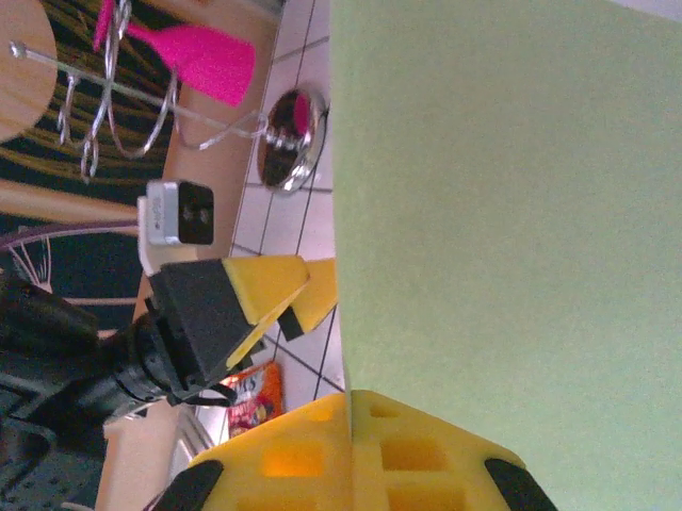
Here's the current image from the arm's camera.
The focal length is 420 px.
**Which one is more in the foreground, the spot at pixel (65,470) or the spot at pixel (156,283)?**
the spot at pixel (156,283)

**What's the range from the camera to the spot at pixel (183,67)?**
0.497 metres

**What's the as-the-crow-flies distance from the spot at pixel (339,423) to the spot at pixel (183,67)?**
0.529 metres

**the depth at the spot at pixel (339,423)?**
0.075 metres

**Depth to the spot at pixel (266,104), please.**
0.665 metres

**What's the distance to the spot at pixel (218,442) from the camera position?**
0.626 metres

**Under 0.9 metres from the camera, the spot at pixel (303,63)?**
yes

**How far apart are the spot at pixel (266,104) and the spot at pixel (218,442) in real space, point to point?**
0.524 metres

